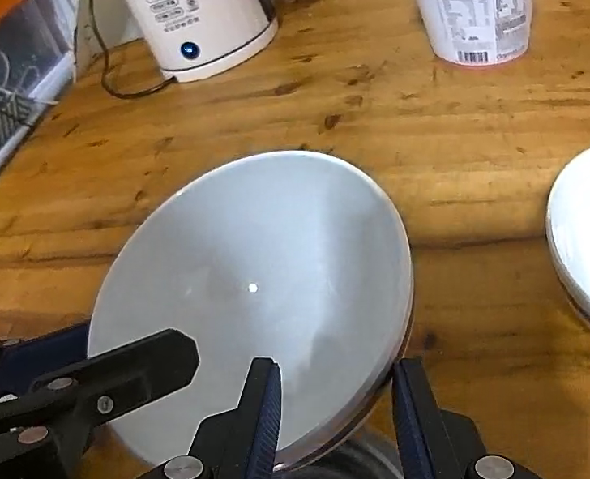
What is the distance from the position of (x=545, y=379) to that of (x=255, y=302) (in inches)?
5.43

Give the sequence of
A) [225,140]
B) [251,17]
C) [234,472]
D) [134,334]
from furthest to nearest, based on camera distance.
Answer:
[251,17] > [225,140] > [134,334] > [234,472]

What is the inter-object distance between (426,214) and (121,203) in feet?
0.832

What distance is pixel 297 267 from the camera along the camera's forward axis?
182mm

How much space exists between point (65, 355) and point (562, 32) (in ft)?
1.465

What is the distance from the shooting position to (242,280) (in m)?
0.188

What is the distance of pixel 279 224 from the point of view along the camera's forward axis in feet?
0.594

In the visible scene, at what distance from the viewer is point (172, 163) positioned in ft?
1.365

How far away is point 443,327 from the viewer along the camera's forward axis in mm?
241

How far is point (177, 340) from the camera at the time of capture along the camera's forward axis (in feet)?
0.487

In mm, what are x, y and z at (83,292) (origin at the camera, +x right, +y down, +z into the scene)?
(-158, 39, 348)

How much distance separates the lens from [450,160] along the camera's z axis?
314mm

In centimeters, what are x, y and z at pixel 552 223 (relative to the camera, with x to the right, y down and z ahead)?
(10.5, -0.7, 18.6)

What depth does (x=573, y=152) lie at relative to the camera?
0.284 m

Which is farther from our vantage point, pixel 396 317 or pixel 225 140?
pixel 225 140

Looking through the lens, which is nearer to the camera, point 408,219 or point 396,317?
point 396,317

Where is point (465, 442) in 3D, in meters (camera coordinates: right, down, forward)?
(0.031, 0.038, 0.084)

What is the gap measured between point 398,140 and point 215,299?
0.209 meters

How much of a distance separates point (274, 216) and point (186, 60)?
376 millimetres

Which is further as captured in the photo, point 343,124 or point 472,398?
point 343,124

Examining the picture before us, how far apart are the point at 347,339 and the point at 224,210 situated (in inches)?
2.58

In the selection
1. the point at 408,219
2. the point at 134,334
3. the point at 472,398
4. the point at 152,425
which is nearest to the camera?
the point at 152,425

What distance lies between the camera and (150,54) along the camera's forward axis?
24.20 inches
